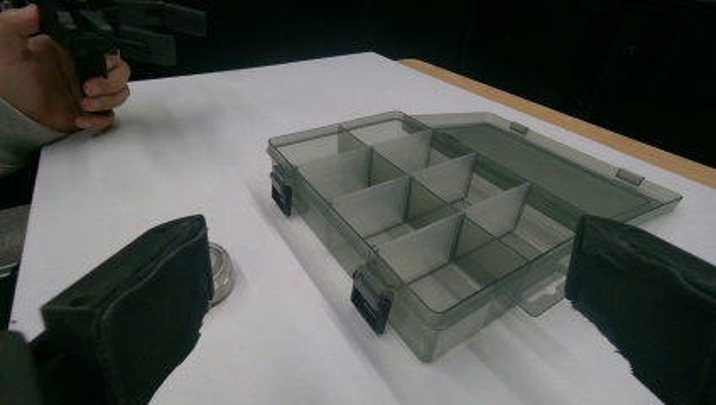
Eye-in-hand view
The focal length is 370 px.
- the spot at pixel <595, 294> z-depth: 8.0 cm
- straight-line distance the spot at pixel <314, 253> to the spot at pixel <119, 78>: 27.8 cm
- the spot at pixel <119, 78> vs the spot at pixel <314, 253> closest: the spot at pixel <314, 253>
